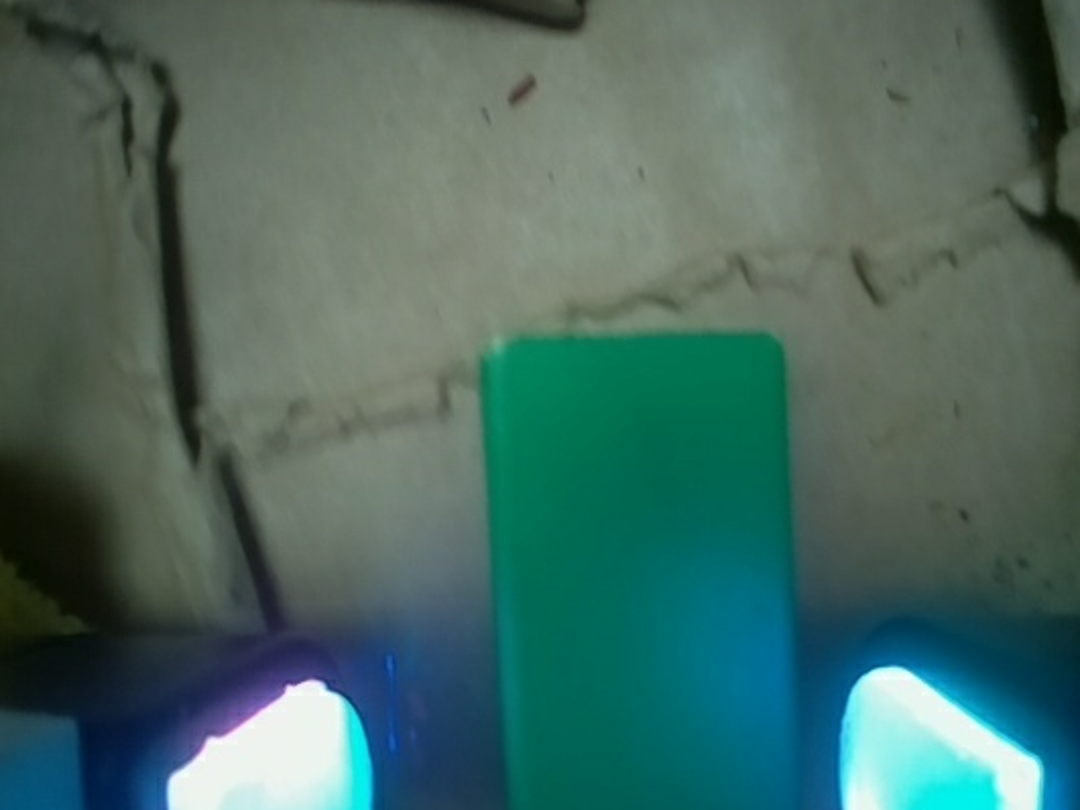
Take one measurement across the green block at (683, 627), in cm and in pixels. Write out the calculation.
True size ~ 2.9 cm
Endpoints: (496, 636), (795, 623)
Size in the image = sqrt((795 - 496)**2 + (636 - 623)**2) = 299 px
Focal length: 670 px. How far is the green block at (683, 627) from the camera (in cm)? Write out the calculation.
Depth = focal length * true size / size in the image = 670 * 2.9 / 299 = 6.5 cm
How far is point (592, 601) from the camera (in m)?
0.06
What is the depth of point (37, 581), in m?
0.07
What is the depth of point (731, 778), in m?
0.07
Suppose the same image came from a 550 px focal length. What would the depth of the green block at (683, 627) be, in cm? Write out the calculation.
Depth = focal length * true size / size in the image = 550 * 2.9 / 299 = 5.3 cm
